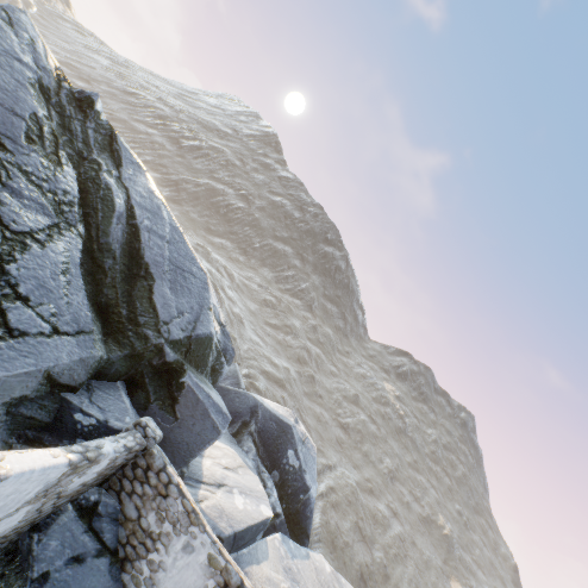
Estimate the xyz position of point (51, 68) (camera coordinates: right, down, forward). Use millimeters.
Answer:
(-7478, -6987, 12027)

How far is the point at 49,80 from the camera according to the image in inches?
461

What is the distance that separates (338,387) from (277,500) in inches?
2009

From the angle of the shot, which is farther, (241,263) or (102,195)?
(241,263)

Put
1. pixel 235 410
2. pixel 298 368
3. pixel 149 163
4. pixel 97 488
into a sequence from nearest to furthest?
pixel 97 488
pixel 235 410
pixel 298 368
pixel 149 163

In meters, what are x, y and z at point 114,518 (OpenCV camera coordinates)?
(-4.15, 5.22, 9.15)

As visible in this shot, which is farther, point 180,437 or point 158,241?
point 158,241

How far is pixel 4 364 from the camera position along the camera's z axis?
24.4 ft

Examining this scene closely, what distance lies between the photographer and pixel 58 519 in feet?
27.7

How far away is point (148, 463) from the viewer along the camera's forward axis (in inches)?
373

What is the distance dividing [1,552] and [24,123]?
9.93m

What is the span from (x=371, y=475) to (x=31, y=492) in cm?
5236

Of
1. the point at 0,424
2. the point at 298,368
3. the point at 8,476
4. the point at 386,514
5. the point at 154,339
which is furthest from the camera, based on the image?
the point at 298,368

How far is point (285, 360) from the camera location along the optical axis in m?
54.5

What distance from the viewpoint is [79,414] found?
32.8 ft

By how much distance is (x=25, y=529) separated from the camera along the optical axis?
315 inches

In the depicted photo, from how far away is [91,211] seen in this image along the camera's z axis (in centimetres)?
1164

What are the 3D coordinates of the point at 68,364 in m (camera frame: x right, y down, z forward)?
(-5.02, 1.58, 8.77)

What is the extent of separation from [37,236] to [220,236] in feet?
224

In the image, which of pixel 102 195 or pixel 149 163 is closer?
pixel 102 195

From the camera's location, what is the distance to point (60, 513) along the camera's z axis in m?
8.57

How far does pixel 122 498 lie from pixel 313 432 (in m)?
38.6

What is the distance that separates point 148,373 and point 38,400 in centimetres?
306
